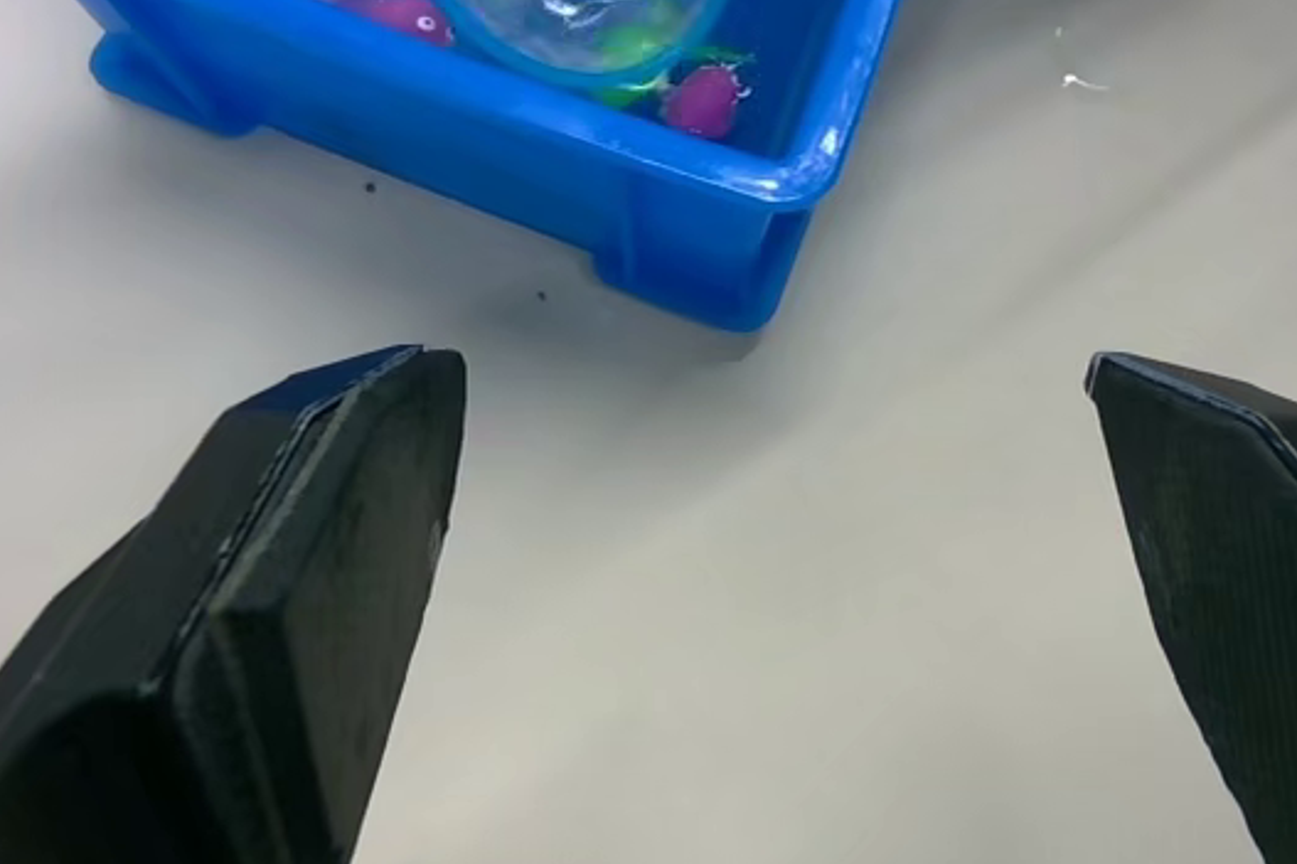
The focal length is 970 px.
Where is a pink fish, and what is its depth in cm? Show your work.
Position in the image: (702, 102)
Edges: (677, 86), (734, 111)
Size in the image = sqrt((734 - 677)^2 + (111 - 86)^2) = 62 px
True size ≈ 1.5 cm
Depth = focal length * true size / size in the image = 970 * 1.5 / 62 = 23.5 cm
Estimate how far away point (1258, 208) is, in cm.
27.2
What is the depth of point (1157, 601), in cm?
8.5
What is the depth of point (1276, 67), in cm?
29.2
